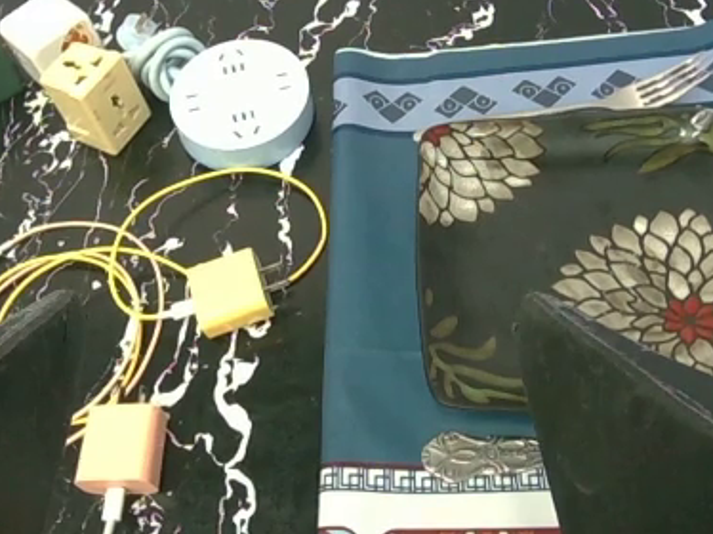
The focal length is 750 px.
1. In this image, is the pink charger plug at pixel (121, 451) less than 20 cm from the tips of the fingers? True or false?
false
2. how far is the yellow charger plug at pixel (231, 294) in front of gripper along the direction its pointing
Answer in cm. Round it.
16 cm
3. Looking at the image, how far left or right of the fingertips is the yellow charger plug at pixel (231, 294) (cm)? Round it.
4 cm left
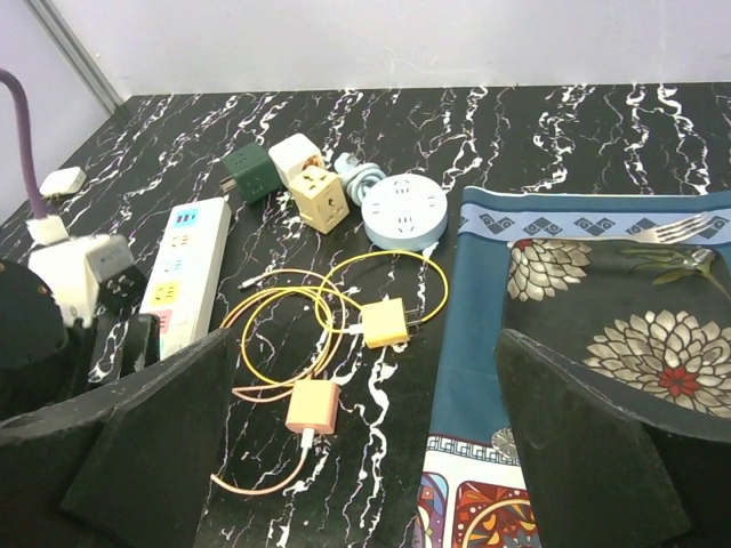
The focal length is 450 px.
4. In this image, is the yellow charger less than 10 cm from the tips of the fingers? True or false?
false
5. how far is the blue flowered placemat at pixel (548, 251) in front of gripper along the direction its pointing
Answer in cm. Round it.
24 cm
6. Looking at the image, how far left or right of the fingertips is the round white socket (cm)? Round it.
4 cm right
